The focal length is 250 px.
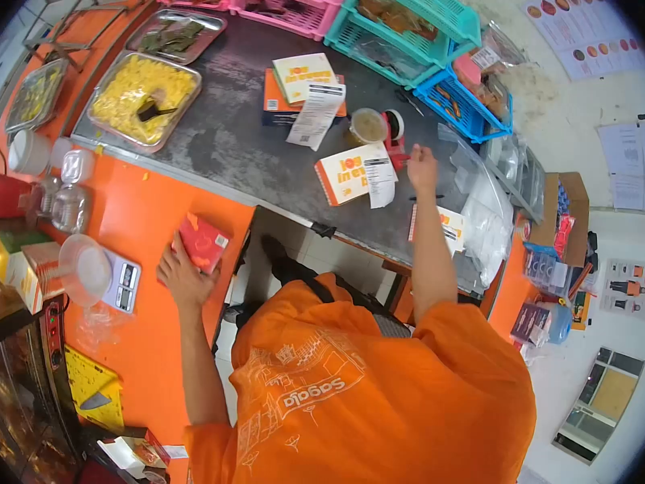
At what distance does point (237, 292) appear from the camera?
131.7 centimetres

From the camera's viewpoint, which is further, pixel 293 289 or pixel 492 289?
pixel 492 289

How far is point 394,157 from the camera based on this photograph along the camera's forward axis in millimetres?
580

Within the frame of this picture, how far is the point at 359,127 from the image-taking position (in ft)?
1.690

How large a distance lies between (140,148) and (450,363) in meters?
0.712

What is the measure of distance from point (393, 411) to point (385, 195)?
0.479 metres

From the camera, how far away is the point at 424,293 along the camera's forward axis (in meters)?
0.399

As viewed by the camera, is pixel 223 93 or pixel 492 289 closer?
pixel 223 93

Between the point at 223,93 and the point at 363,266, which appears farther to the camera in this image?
the point at 363,266

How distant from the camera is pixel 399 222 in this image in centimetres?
66.8

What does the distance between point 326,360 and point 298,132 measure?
438 mm

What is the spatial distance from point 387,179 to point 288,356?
447mm

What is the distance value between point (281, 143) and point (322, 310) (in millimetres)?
397

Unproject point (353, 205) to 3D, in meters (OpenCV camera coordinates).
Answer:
(0.079, -0.094, 0.631)

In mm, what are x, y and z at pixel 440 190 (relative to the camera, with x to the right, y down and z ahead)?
(374, -165, 708)

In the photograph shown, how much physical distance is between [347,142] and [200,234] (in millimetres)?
410

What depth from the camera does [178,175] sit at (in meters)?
0.503

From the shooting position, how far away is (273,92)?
1.400ft

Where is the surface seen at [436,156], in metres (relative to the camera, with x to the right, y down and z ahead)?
(0.369, -0.278, 0.704)

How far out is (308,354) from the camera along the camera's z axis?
332mm

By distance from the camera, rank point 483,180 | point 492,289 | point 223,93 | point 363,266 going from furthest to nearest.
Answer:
point 363,266 > point 492,289 > point 483,180 > point 223,93

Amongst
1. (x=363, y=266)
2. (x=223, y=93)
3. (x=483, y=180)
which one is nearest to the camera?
(x=223, y=93)

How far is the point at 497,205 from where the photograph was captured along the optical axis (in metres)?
0.707
